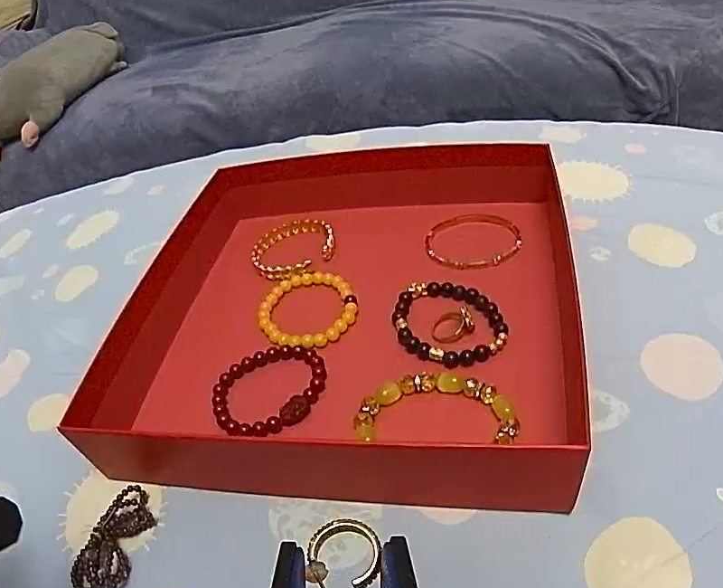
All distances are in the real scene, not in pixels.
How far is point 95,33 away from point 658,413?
1.492 meters

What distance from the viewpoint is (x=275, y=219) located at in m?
0.430

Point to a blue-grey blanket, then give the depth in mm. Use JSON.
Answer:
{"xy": [431, 14], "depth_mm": 991}

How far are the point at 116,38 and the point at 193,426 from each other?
1382 millimetres

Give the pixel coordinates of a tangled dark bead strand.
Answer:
(110, 543)

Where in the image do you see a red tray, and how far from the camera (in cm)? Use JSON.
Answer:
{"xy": [323, 470], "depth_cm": 21.8}

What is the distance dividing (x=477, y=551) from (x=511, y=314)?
0.140m

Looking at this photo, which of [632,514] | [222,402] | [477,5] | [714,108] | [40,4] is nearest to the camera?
[632,514]

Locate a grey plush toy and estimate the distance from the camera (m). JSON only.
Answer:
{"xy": [42, 77], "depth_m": 1.050}

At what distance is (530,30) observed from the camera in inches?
34.08

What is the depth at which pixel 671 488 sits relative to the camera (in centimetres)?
20.8

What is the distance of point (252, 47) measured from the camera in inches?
43.63

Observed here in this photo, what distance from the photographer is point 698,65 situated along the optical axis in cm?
77.1

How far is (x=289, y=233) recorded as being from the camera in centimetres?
40.7

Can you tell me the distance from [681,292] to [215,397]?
0.277 metres

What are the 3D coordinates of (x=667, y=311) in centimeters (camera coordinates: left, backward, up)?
(-17.4, -28.8, -0.2)

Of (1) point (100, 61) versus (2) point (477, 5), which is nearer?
(2) point (477, 5)

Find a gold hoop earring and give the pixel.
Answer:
[341,552]

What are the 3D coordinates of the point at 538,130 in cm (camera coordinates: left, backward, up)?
(-15.8, -48.0, 15.4)

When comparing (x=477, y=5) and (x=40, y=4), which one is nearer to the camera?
(x=477, y=5)

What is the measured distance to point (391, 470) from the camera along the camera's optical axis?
20.9cm

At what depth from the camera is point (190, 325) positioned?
1.159 feet
